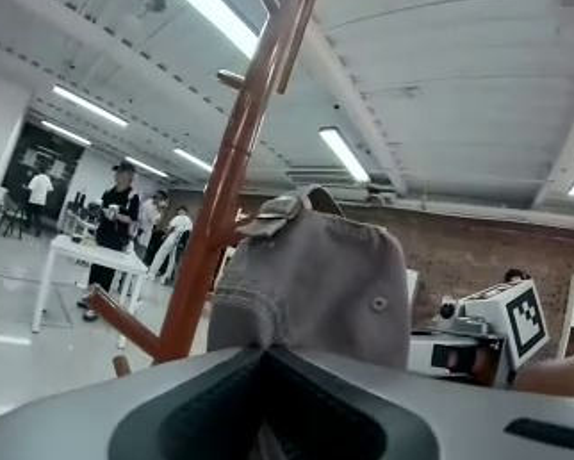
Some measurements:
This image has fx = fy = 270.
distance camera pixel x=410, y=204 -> Around 12.5 ft
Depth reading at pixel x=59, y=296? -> Around 7.8 ft
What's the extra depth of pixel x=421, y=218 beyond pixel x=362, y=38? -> Around 6.9 ft
